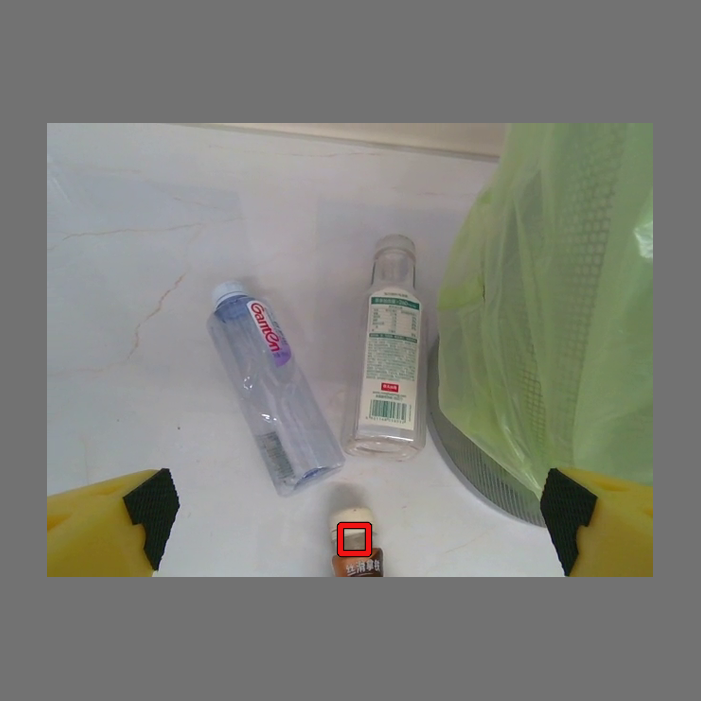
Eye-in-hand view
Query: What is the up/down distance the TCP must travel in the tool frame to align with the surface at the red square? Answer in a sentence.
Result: On the wrist cam picture, the surface at the red square is away from where the fingers aim, vertically, by 15.5 centimeters down.
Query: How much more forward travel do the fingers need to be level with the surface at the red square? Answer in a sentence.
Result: Along where the gripper points, the separation between its tips and the surface at the red square is 10.3 centimeters.
